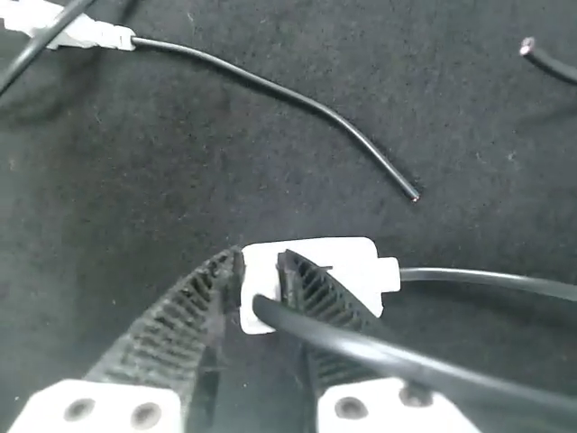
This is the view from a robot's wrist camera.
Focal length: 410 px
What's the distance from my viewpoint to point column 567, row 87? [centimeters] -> 15.0 cm.
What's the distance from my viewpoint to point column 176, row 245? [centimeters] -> Roughly 16.2 cm.
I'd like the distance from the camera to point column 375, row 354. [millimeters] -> Looks like 83 mm.
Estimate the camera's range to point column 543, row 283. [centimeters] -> Estimated at 14.9 cm.
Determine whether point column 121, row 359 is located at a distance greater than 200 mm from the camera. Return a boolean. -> false
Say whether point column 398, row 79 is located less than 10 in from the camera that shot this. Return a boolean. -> true
